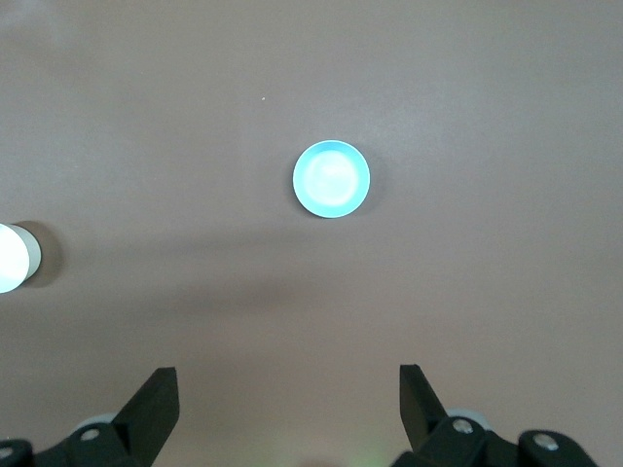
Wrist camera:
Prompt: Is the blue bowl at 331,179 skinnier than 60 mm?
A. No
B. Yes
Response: A

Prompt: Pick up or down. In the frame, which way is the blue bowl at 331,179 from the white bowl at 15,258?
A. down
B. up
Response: B

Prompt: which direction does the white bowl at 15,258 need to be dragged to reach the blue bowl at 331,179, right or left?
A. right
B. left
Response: A

